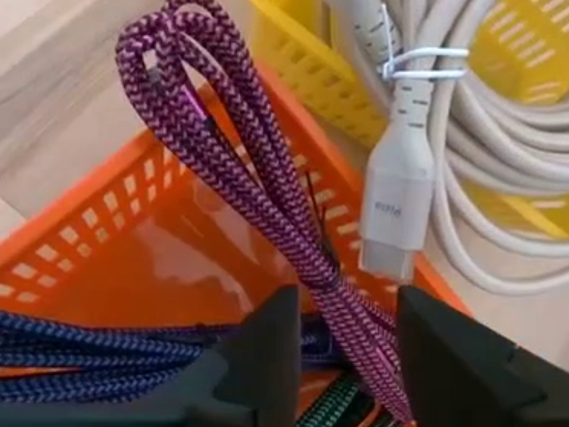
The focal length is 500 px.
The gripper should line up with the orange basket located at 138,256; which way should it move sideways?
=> Left
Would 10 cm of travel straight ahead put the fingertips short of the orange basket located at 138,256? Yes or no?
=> No
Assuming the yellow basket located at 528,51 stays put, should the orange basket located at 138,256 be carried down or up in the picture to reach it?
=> Up
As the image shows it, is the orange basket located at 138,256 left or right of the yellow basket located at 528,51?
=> Left
